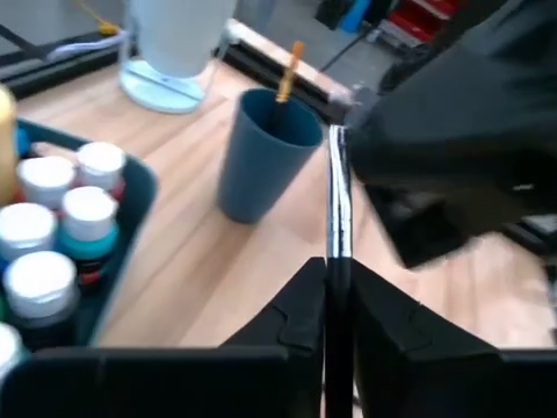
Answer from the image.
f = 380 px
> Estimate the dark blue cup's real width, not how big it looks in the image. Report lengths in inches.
2.8 in
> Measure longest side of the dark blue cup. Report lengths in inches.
4.9 in
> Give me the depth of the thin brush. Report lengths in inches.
3.8 in
